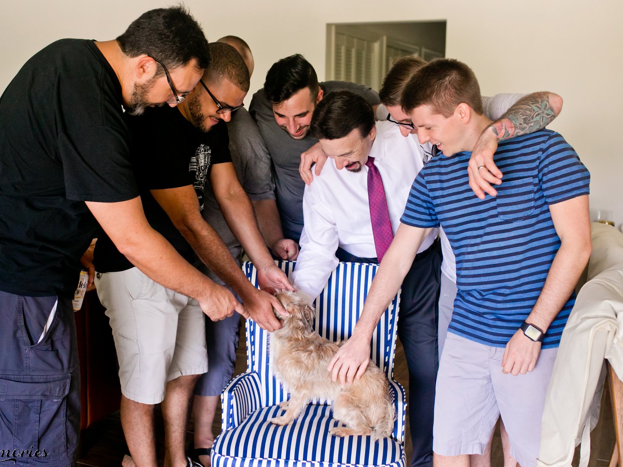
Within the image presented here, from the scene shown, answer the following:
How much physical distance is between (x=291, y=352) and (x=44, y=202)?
101 centimetres

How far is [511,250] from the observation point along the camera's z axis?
186 cm

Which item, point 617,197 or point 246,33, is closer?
point 617,197

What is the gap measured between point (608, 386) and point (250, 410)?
5.15 feet

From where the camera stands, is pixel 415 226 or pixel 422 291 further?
pixel 422 291

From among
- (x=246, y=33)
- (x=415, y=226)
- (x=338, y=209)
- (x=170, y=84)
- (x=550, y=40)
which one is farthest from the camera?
(x=246, y=33)

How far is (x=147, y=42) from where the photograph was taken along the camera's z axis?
5.42 feet

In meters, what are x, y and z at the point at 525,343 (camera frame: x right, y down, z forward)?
(0.66, 0.34, 1.82)

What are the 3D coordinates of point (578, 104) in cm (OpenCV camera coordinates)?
(221, -107, 489)

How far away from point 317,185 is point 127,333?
98 centimetres

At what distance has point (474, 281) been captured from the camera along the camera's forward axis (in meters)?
1.93

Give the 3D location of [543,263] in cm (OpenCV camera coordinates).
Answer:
(73, 9, 185)

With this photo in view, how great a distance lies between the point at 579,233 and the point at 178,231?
1396 mm

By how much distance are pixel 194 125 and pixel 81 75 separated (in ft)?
2.27

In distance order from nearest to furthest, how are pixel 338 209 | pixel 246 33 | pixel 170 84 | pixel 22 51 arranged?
pixel 170 84, pixel 338 209, pixel 246 33, pixel 22 51

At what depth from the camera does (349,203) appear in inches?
98.2

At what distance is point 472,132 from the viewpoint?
1.90 meters

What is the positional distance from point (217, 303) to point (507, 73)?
13.0ft

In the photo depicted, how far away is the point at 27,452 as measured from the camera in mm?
1763

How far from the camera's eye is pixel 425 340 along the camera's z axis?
8.48 ft

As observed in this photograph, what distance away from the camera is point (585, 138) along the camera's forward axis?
4.93m

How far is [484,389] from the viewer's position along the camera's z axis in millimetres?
1983

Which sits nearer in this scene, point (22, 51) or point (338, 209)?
point (338, 209)
